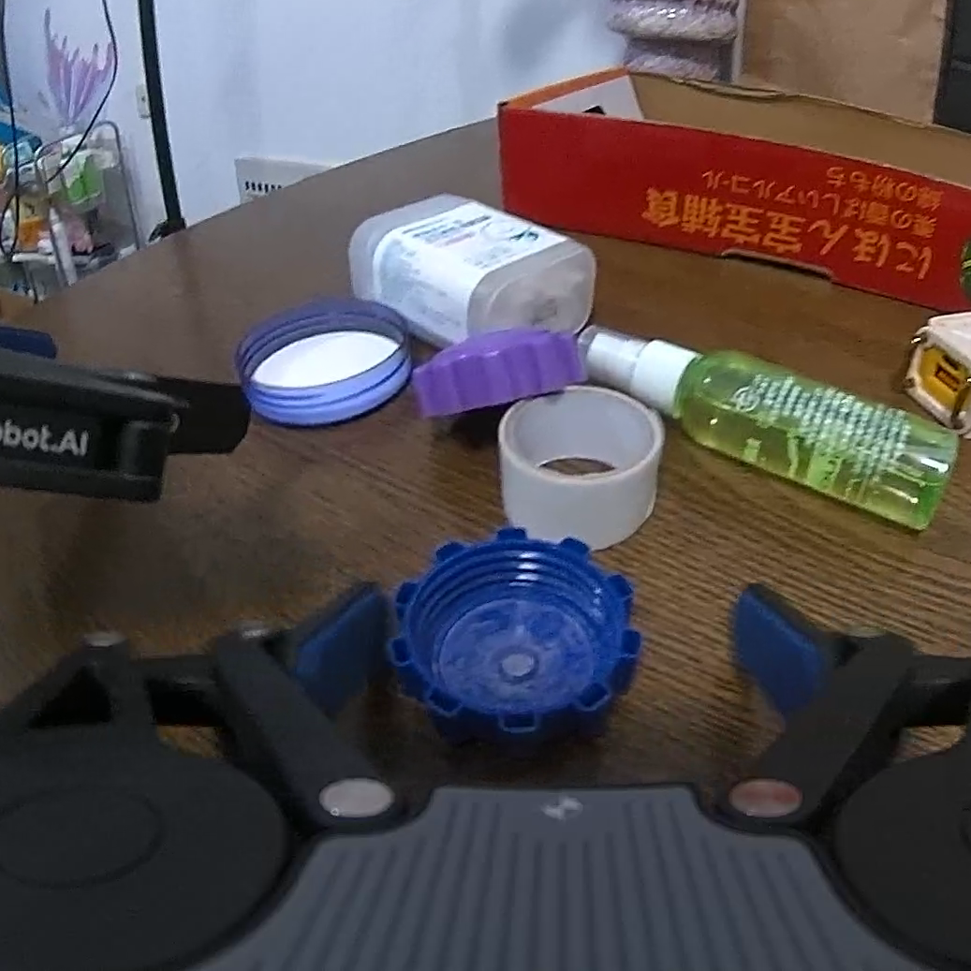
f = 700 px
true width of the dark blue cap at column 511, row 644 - 5.1 centimeters
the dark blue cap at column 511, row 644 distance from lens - 14.4 centimeters
